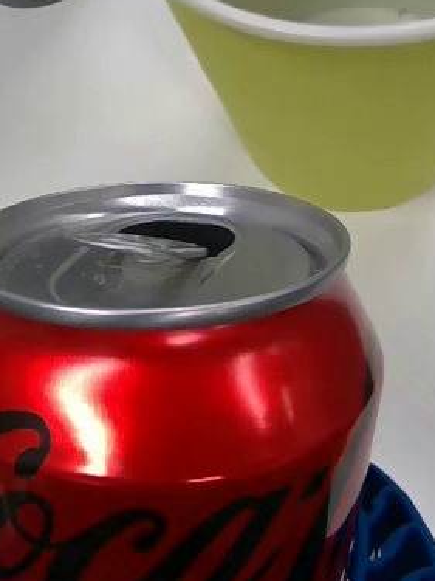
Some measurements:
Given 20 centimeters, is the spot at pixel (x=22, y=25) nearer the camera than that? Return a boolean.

False

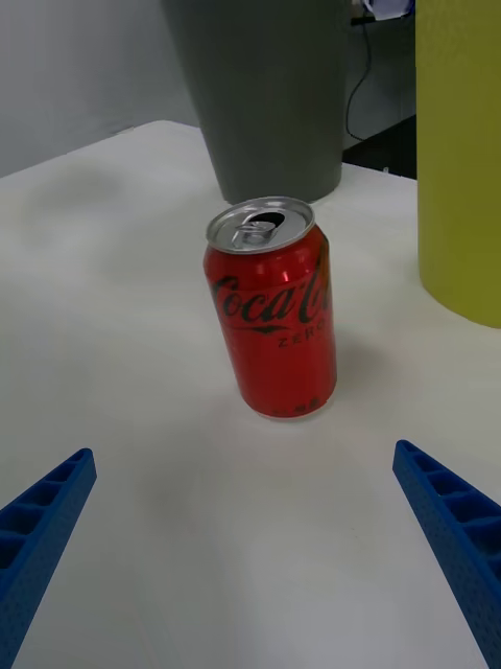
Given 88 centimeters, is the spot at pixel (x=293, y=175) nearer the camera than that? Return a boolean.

True

